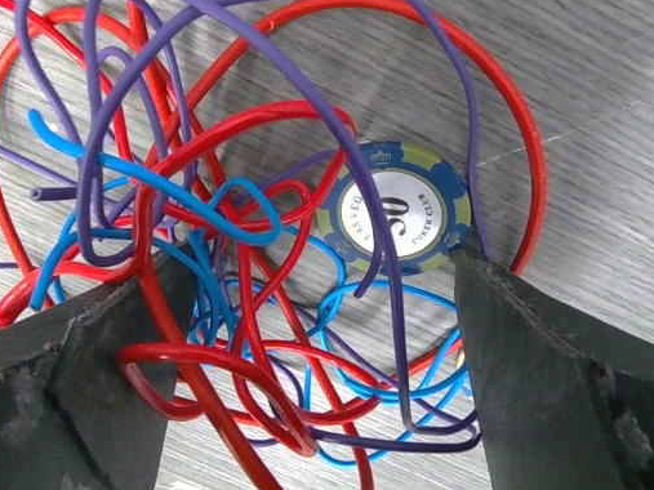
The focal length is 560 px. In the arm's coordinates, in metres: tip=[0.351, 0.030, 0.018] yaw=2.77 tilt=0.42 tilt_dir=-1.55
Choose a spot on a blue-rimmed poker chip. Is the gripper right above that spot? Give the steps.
Blue-rimmed poker chip: at (421, 186)
Where the gripper would land: (325, 250)
Gap right in the image: about 0.025 m
Gap up in the image: about 0.022 m
Image right, in the arm's axes = (cos(yaw), sin(yaw)) = (cos(2.77), sin(2.77)) = (-0.932, 0.363)
Image up, in the arm's axes = (-sin(yaw), cos(yaw)) = (-0.363, -0.932)
Move = gap right * image right + gap up * image up = 0.025 * (-0.932, 0.363) + 0.022 * (-0.363, -0.932) = (-0.031, -0.011) m
Goal = tip + move = (0.351, 0.030) + (-0.031, -0.011) = (0.320, 0.019) m
Length of the move = sqrt((-0.031)^2 + (-0.011)^2) = 0.033 m
Lined up (within 0.02 m)? 0.033 >= 0.02, so no
